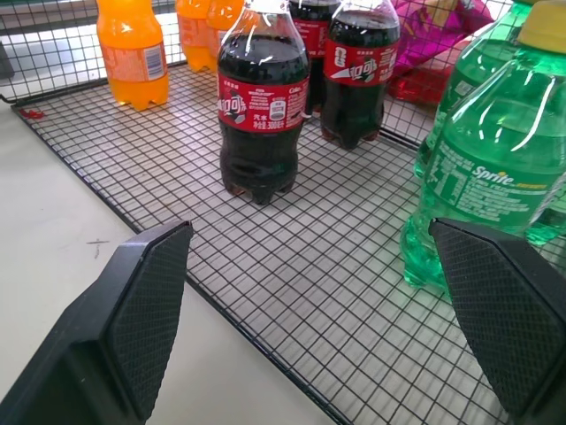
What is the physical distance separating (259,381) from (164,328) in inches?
4.67

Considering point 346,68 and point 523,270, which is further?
point 346,68

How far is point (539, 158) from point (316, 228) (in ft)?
0.484

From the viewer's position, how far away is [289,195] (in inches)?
11.49

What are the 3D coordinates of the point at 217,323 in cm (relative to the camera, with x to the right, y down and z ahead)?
(-3.6, 6.5, 20.1)

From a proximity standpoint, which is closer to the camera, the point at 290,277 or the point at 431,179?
the point at 431,179

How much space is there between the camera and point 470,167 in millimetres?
163

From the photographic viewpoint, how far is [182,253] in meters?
0.091

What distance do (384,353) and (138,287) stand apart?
169 mm

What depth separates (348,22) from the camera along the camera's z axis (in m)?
0.276

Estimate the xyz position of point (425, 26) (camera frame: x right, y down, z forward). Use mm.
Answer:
(173, -220, 413)

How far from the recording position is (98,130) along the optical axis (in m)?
0.341

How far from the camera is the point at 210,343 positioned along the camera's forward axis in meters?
0.191

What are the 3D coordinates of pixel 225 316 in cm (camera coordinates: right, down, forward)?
(-3.2, 6.2, 20.4)

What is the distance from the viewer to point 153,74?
358mm

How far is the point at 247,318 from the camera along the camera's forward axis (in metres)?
0.204

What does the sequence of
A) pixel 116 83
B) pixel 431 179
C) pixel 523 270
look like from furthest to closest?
pixel 116 83 → pixel 431 179 → pixel 523 270

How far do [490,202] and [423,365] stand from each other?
0.096 m

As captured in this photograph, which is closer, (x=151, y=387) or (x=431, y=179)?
(x=151, y=387)

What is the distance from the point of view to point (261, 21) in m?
0.210

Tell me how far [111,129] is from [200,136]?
0.289 ft

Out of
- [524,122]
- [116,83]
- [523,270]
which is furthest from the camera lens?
[116,83]

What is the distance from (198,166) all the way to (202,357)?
17.7 cm
